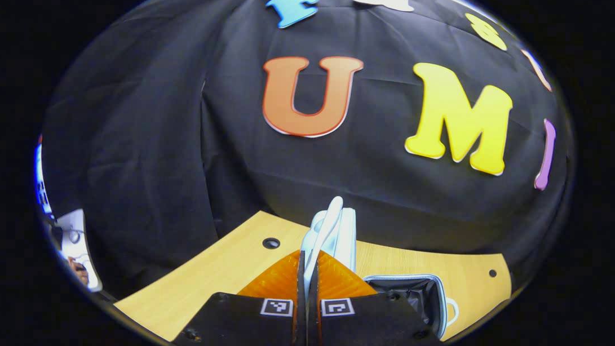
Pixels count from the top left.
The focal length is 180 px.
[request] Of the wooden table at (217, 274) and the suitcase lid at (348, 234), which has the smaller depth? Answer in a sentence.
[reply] The suitcase lid is in front.
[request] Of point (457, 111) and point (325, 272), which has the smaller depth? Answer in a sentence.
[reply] Point (325, 272) is in front.
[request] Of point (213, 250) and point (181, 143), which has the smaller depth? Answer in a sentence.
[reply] Point (213, 250) is in front.
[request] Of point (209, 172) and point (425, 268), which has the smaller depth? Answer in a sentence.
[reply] Point (425, 268) is in front.
